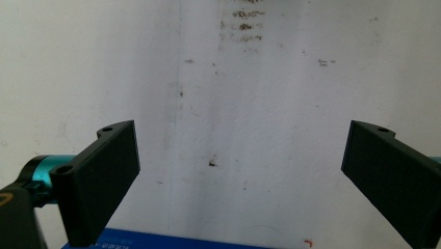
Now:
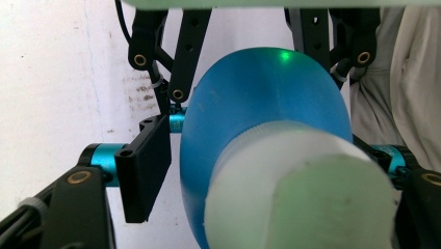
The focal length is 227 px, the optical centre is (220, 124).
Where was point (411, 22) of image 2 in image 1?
out of view
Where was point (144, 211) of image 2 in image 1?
on the gripper
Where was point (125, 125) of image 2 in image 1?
[209, 56]
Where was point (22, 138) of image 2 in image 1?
[78, 50]
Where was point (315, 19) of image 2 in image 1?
moved
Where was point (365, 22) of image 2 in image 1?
moved
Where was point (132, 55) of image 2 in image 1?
moved
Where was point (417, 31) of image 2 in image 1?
out of view
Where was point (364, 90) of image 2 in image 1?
out of view
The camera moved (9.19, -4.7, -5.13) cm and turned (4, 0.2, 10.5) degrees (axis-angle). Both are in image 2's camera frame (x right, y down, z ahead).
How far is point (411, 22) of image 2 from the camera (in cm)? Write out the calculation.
In image 1: out of view, so can't triangulate
Depth ≈ 34.0 cm
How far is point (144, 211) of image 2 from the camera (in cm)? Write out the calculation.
In image 1: it moves with the camera, so can't triangulate
Depth ≈ 9.8 cm
